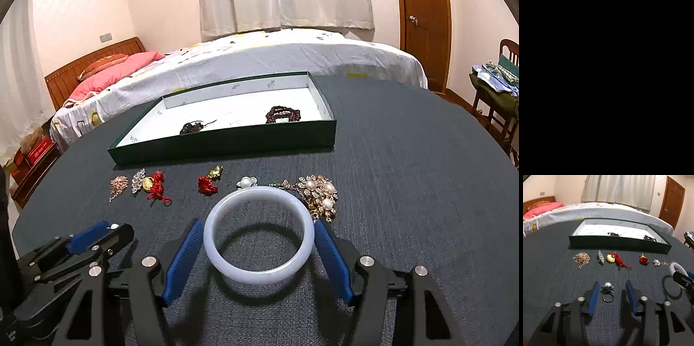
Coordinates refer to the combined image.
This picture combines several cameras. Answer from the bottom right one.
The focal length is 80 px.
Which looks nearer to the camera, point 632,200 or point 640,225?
point 640,225

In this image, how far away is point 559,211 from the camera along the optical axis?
19.45 inches

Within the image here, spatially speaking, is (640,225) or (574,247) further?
(640,225)

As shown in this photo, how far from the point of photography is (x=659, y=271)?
0.164m

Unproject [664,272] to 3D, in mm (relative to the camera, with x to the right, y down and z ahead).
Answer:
(140, 29, 164)

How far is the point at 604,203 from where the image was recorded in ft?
4.123

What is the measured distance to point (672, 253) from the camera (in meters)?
0.246

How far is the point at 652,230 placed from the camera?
33.2 centimetres

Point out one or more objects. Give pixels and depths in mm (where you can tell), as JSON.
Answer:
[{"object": "pearl ring", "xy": [608, 291]}, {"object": "white floor", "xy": [626, 232], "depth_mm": 310}]

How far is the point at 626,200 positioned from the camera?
55.61 inches

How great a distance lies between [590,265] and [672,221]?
2.753m

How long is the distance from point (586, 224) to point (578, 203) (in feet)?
5.849

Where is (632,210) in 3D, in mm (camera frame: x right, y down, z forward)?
(178, -387, 512)

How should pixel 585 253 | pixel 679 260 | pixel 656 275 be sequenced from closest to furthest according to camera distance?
pixel 656 275 < pixel 585 253 < pixel 679 260

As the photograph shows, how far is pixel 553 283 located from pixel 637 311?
0.464 ft

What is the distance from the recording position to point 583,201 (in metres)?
1.451

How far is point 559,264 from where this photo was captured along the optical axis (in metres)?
0.154
